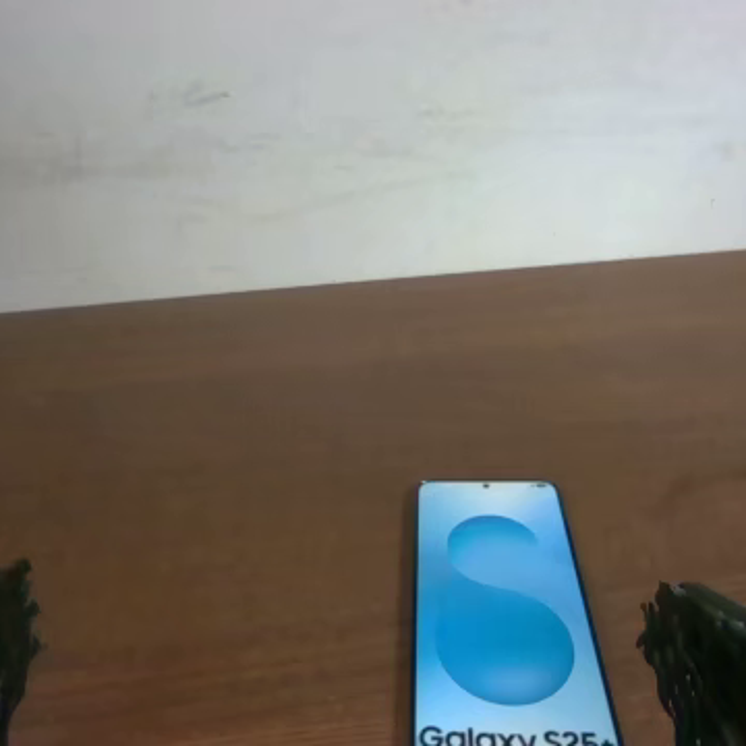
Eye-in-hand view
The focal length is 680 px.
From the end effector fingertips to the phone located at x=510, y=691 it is 202 mm.
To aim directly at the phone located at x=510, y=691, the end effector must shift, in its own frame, down.
